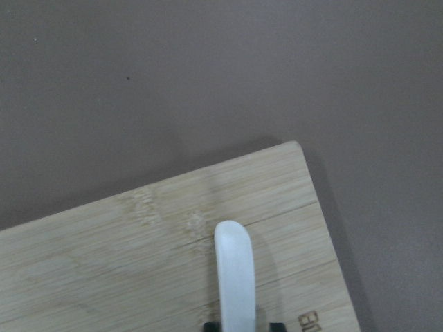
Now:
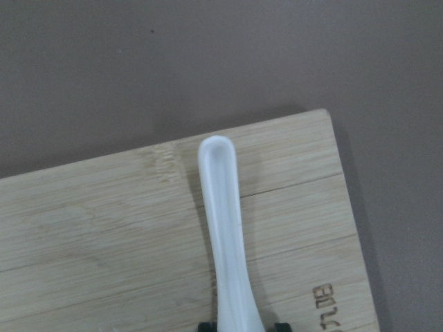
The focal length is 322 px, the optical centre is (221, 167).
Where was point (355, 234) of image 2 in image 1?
[335, 260]
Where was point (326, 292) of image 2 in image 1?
[311, 319]
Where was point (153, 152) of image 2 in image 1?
[132, 197]
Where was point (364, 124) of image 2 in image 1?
[337, 149]
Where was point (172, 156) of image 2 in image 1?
[150, 200]
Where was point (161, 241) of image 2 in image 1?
[147, 283]
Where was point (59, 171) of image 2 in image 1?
[43, 224]
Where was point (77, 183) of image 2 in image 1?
[61, 233]
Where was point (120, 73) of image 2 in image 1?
[97, 121]
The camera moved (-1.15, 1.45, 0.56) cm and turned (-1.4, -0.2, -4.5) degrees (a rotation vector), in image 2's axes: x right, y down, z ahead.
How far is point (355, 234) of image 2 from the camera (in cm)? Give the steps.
Match in image 1: (335, 260)
Lens distortion: small
With the camera's turn undone = (335, 260) rotated by (1.4, 0.2, 4.5) degrees = (328, 260)
Disparity in x = 328 − 355 = -27 px
Pixels from centre = 328 − 221 = 107 px
Depth = (focal length × move right − pixels from centre × move ahead) / disparity = (322 × (-1.15) − 107 × 0.56) / (-27) = (-370.3 − 59.92) / (-27) = -430.22 / (-27) = 15.9 cm
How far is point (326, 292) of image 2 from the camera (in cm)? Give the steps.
Match in image 1: (311, 319)
Lens distortion: small
With the camera's turn undone = (311, 319) rotated by (1.4, 0.2, 4.5) degrees = (299, 316)
Disparity in x = 299 − 326 = -27 px
Pixels from centre = 299 − 221 = 78 px
Depth = (focal length × move right − pixels from centre × move ahead) / disparity = (322 × (-1.15) − 78 × 0.56) / (-27) = (-370.3 − 43.68) / (-27) = -413.98 / (-27) = 15.3 cm
